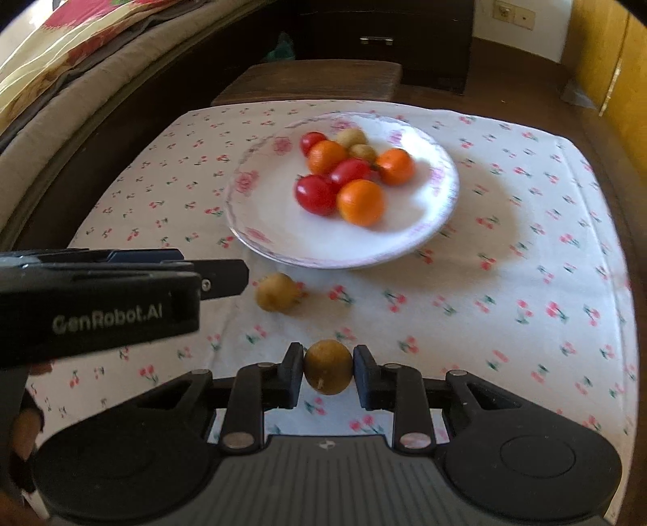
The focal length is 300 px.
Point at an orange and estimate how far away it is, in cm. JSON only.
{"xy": [360, 200], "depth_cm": 20.6}
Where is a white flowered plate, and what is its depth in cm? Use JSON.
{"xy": [266, 216], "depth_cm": 23.9}
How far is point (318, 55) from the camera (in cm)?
74.9
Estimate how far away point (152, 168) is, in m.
0.322
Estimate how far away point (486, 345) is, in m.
0.174
